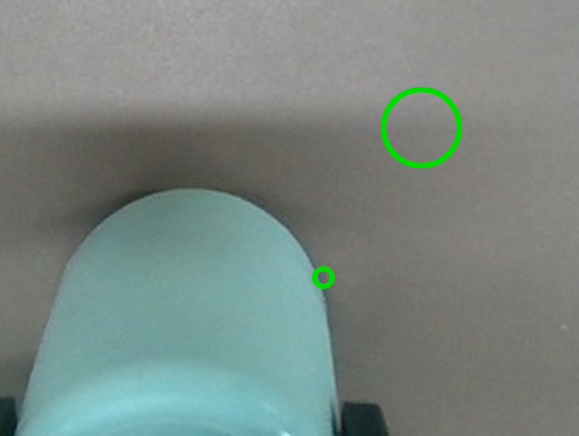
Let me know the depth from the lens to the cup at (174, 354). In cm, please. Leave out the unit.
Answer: 14.0
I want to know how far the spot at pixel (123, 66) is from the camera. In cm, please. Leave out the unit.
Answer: 19.6
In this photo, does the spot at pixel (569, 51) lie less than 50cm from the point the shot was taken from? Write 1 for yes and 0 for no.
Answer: 1
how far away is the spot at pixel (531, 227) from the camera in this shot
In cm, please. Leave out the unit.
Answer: 21.4
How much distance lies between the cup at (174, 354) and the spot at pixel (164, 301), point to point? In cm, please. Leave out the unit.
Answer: 2.0
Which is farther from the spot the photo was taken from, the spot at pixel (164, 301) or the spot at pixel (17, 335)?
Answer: spot at pixel (17, 335)
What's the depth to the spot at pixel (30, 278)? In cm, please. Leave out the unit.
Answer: 20.6
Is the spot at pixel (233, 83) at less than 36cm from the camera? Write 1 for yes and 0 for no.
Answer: 1
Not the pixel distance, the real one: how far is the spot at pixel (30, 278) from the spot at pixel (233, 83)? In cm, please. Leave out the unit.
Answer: 7.1
